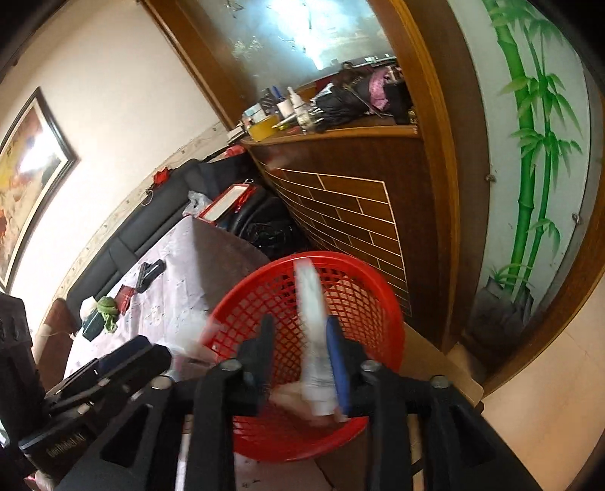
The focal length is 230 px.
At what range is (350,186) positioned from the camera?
489 mm

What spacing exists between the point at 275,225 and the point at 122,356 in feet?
3.264

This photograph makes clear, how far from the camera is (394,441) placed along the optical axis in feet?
0.145

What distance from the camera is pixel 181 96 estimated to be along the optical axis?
1259mm

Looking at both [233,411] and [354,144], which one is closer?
[233,411]

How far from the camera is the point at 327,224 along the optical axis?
74.6 cm

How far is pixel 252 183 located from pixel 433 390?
1.354 m

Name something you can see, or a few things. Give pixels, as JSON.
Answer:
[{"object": "flat white box", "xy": [312, 302]}]

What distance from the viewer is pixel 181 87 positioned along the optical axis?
1.219m

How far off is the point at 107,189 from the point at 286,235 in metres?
1.546

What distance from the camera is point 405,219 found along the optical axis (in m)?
0.425

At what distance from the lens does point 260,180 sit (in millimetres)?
1331

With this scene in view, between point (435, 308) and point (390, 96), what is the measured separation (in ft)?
1.689

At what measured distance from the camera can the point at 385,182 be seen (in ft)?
1.290

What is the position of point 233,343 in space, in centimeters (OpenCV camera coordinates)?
(-7.7, 9.9, 25.7)

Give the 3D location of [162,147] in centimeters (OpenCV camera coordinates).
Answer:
(-103.3, -86.9, 139.7)

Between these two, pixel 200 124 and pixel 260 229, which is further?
pixel 200 124

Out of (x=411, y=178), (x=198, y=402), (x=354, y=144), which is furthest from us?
(x=354, y=144)
